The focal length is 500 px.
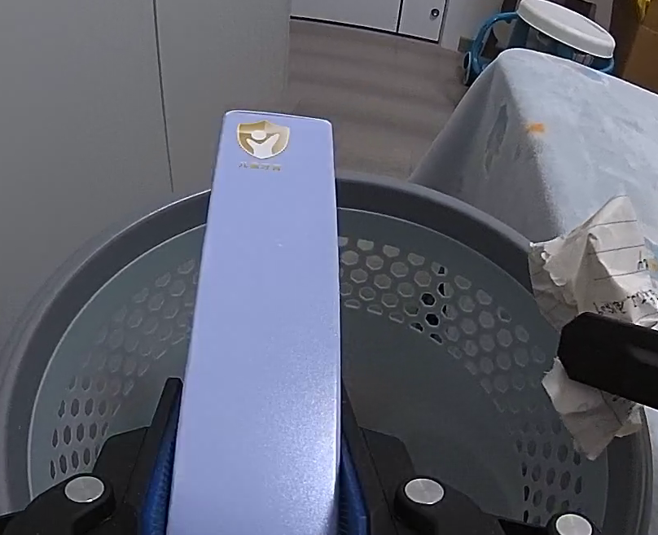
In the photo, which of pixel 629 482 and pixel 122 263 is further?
pixel 122 263

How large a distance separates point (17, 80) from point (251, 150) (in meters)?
0.196

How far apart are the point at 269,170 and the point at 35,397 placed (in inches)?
5.16

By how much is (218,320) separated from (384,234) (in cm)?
18.3

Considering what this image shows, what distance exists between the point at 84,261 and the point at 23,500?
0.345 ft

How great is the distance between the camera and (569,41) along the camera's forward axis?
38.33 inches

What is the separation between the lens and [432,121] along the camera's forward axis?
1.320 metres

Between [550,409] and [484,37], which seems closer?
[550,409]

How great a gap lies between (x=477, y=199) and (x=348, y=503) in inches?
17.32

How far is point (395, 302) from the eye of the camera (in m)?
0.300

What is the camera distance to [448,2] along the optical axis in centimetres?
160.1

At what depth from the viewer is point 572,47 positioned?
983mm

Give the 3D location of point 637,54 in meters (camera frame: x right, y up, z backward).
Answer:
(0.988, 0.656, -1.249)

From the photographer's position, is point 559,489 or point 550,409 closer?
point 559,489

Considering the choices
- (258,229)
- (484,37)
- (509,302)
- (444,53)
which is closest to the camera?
(258,229)

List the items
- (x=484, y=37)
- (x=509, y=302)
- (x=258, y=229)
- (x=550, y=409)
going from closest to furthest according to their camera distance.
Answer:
(x=258, y=229)
(x=550, y=409)
(x=509, y=302)
(x=484, y=37)

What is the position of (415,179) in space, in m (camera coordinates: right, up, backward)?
(0.113, 0.113, -0.636)

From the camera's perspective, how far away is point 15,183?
251 mm

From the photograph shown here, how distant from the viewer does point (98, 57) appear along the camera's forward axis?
306mm

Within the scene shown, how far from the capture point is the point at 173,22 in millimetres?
405

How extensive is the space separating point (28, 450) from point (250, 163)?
5.24 inches

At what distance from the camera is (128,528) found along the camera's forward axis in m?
0.068

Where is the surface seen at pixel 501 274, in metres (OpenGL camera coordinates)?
(0.089, -0.003, -0.249)
